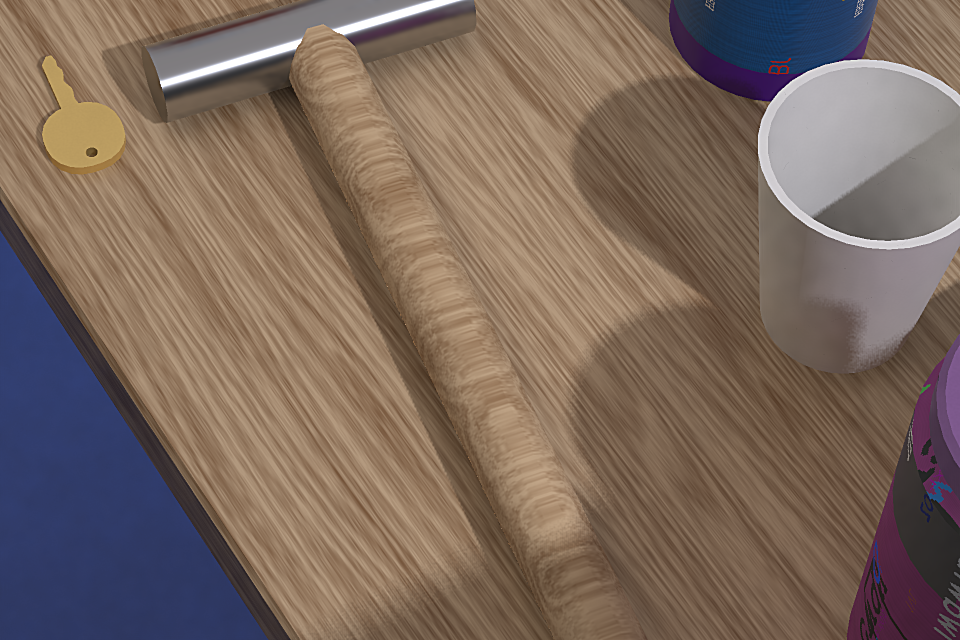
**Question:** What's the depth of the key located at <80, 129> in this frame in cm?
**Answer:** Maybe 92.4 cm.

**Question:** What's the distance from my viewpoint to the cup located at <859, 183> in cm?
**Answer:** The camera is 88.5 cm from the cup located at <859, 183>.

**Question:** Estimate the distance between the camera and the spot at <211, 131>. Report lengths in cm.
**Answer:** I'd say 93.0 cm.

**Question:** How far is the cup located at <859, 183> located from the key located at <80, 129> in cm?
**Answer:** My estimate is 25.7 cm.

**Question:** Is the spot at <875, 334> nearer than 58 cm to the camera or not?
**Answer:** no

**Question:** is the camera less than 30 cm away from the spot at <691, 480>
**Answer:** no

**Question:** Give me the range from the camera to the spot at <406, 445>. Report lengths in cm.
**Answer:** It's roughly 86.5 cm from the lens.

